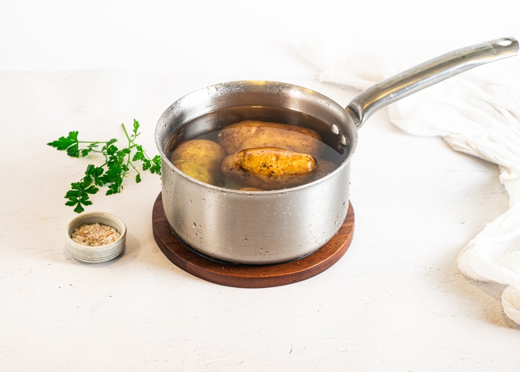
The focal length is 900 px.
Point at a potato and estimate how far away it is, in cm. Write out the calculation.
Pixel: (270, 137)
Edges: (218, 135), (320, 140)
Size in pixels = √((320 − 218)² + (140 − 135)²) = 102 px
Physical size ≈ 9.7 cm
Depth = focal length × physical size ÷ size in pixels = 900 × 9.7 ÷ 102 = 85.6 cm
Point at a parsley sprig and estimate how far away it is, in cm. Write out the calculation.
Pixel: (108, 168)
Edges: (70, 183), (158, 155)
Size in pixels = √((158 − 70)² + (183 − 155)²) = 92 px
Physical size ≈ 9.3 cm
Depth = focal length × physical size ÷ size in pixels = 900 × 9.3 ÷ 92 = 91.0 cm
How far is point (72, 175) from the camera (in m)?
0.916
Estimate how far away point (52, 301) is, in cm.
77.3
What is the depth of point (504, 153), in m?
0.948
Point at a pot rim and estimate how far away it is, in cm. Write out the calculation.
Pixel: (272, 191)
Edges: (156, 139), (356, 139)
Size in pixels = 356 − 156 = 200 px
Physical size ≈ 16.9 cm
Depth = focal length × physical size ÷ size in pixels = 900 × 16.9 ÷ 200 = 76.0 cm
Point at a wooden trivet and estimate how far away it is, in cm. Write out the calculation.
Pixel: (248, 270)
Edges: (161, 250), (336, 261)
Size in pixels = √((336 − 161)² + (261 − 250)²) = 175 px
Physical size ≈ 15.5 cm
Depth = focal length × physical size ÷ size in pixels = 900 × 15.5 ÷ 175 = 79.7 cm
